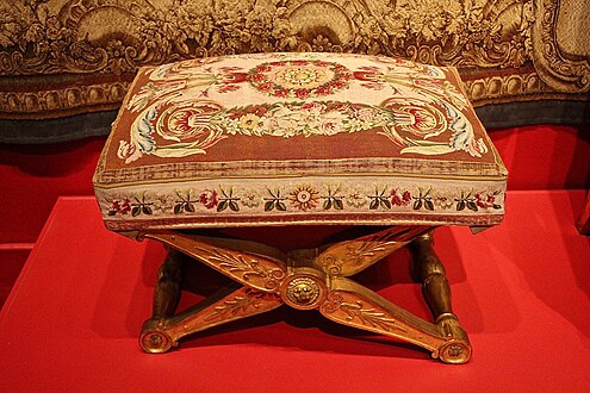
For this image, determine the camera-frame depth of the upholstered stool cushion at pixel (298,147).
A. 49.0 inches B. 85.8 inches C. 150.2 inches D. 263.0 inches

B.

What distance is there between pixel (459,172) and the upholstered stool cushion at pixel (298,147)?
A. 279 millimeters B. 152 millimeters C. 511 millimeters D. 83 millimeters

A.

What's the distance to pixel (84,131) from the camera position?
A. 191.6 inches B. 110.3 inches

B.

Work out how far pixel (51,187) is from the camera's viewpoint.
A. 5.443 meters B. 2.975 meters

B.

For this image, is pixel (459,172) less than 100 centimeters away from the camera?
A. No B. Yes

A.

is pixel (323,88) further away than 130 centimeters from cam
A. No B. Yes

B.

